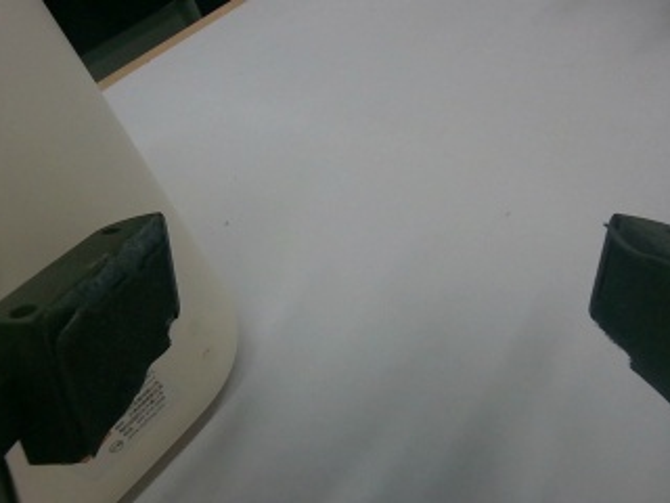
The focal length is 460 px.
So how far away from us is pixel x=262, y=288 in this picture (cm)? approx. 18.6 cm
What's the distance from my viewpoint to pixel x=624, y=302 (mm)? approx. 79 mm
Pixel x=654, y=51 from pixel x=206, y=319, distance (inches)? approx. 10.2 in
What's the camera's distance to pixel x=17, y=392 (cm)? approx. 6.4 cm
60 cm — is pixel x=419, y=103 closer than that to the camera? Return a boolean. true
